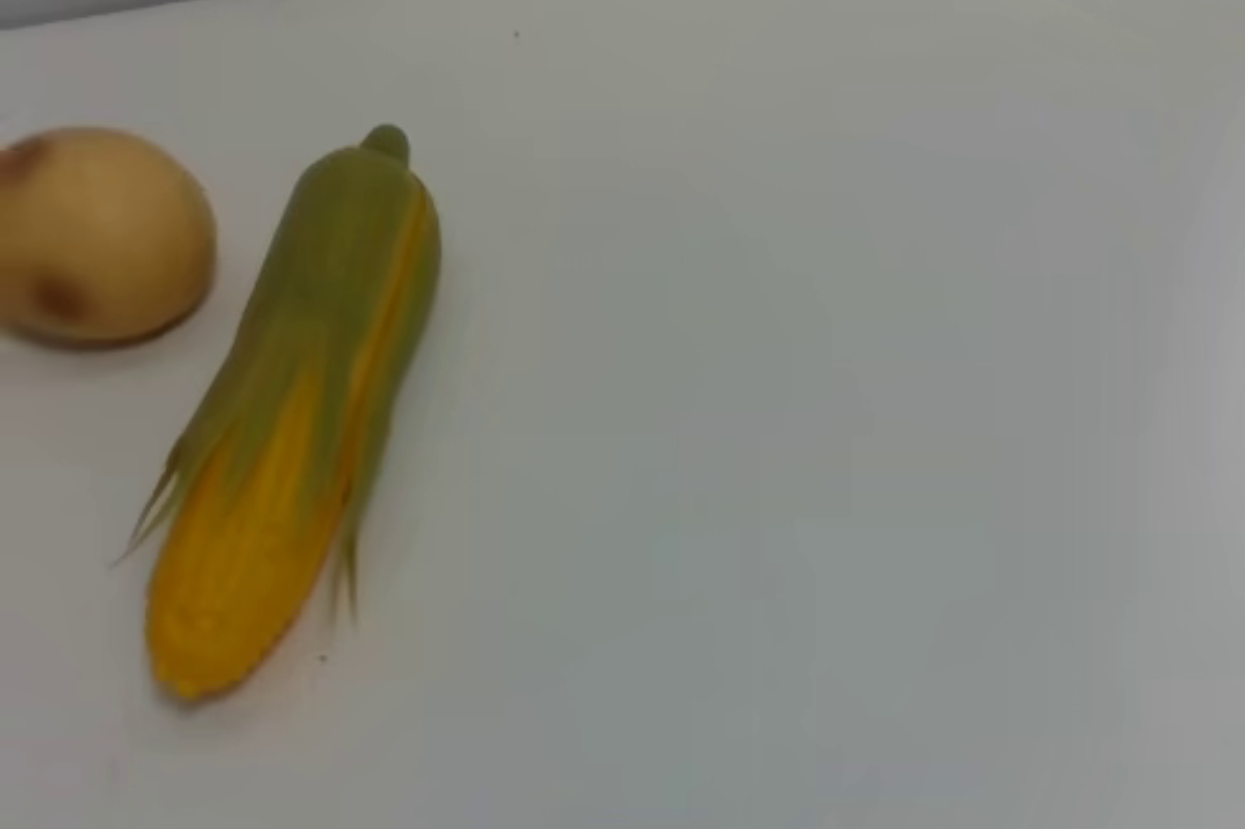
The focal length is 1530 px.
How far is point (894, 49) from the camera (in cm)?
51.9
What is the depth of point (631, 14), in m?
0.546
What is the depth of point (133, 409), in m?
0.444
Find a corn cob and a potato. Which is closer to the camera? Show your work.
Corn cob: at (274, 462), depth: about 37.7 cm
Potato: at (105, 220), depth: about 41.8 cm
Depths: 37.7 < 41.8
Closer to the camera: corn cob
